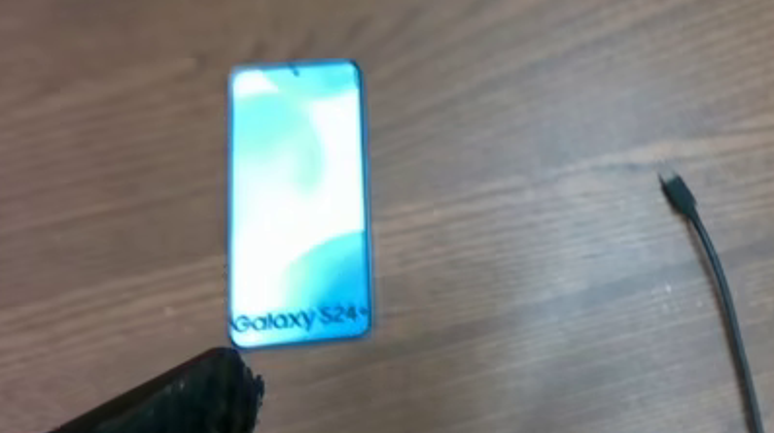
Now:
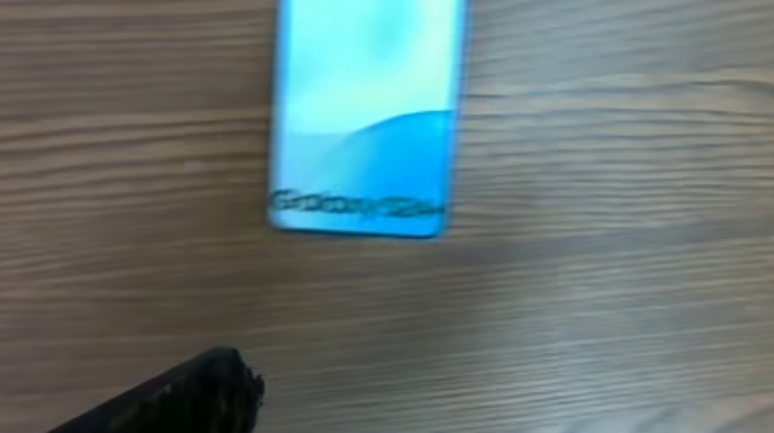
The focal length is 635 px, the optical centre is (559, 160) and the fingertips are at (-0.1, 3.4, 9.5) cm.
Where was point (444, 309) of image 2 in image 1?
[382, 400]
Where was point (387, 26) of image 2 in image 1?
[306, 177]
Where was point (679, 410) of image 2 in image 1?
out of view
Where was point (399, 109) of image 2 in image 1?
[321, 237]
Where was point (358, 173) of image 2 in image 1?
[297, 293]
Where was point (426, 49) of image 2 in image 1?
[336, 188]
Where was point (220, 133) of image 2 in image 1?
[191, 281]
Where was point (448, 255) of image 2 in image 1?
[379, 351]
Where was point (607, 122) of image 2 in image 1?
[494, 219]
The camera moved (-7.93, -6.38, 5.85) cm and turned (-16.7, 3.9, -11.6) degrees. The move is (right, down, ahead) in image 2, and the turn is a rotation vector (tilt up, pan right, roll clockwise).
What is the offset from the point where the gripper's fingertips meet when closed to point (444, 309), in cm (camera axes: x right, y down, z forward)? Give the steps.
Match in image 1: (382, 400)
Lens distortion: small
Without the rotation = (382, 400) rotated by (16.7, -3.9, 11.6) degrees = (320, 166)
Parallax in y = 166 - 309 = -143 px
Pixels from centre = 166 - 160 = 6 px
Depth = (focal length · move down - pixels from centre · move ahead) / parallax = (635 · (-6.38) - 6 · 5.85) / (-143) = (-4051.3 - 35.1) / (-143) = -4086.4 / (-143) = 28.6 cm
Right of the camera = (x - centre x) · depth / focal length = (444 - 559) · 28.6 / 635 = -5.2 cm
Down from the camera = (y - centre y) · depth / focal length = (309 - 160) · 28.6 / 635 = 6.7 cm
From the fingertips = (right, down, depth) - fingertips = (-5.2, 6.7, 28.6) - (-0.1, 3.4, 9.5) = (-5.1, 3.3, 19.1) cm
Would closing now pinch that exact spot? no
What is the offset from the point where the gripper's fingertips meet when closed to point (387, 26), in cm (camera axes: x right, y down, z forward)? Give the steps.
Match in image 1: (306, 177)
Lens distortion: small
Without the rotation = (306, 177) rotated by (16.7, -3.9, 11.6) degrees = (262, -75)
Parallax in x = 262 - 387 = -125 px
Pixels from centre = 262 - 559 = -297 px
Depth = (focal length · move right - pixels from centre · move ahead) / parallax = (635 · (-7.93) - (-297) · 5.85) / (-125) = (-5035.55 - (-1737.45)) / (-125) = -3298.1 / (-125) = 26.4 cm
Right of the camera = (x - centre x) · depth / focal length = (387 - 559) · 26.4 / 635 = -7.2 cm
Down from the camera = (y - centre y) · depth / focal length = (26 - 160) · 26.4 / 635 = -5.6 cm
From the fingertips = (right, down, depth) - fingertips = (-7.2, -5.6, 26.4) - (-0.1, 3.4, 9.5) = (-7.1, -9.0, 16.9) cm
Would closing now pinch that exact spot? no
